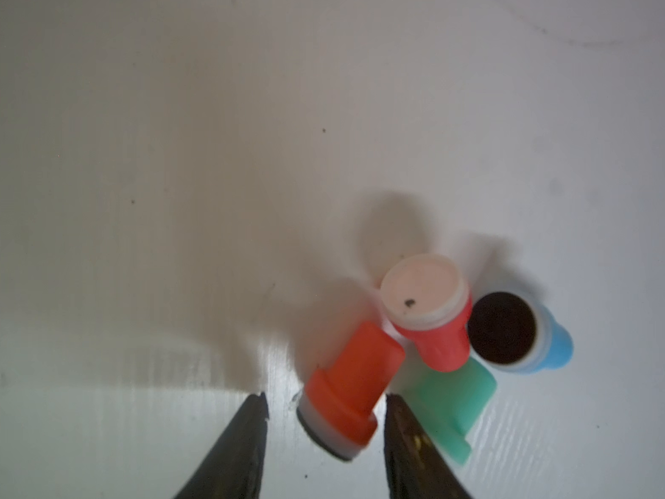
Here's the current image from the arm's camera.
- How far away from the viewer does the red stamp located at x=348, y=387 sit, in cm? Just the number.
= 9.1
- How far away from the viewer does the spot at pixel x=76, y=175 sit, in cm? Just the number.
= 7.6
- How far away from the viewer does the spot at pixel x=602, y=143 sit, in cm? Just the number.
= 10.5
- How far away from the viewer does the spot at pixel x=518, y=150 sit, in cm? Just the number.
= 9.9
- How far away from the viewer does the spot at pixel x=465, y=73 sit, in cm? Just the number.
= 8.9
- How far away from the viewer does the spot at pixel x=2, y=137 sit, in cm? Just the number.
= 7.1
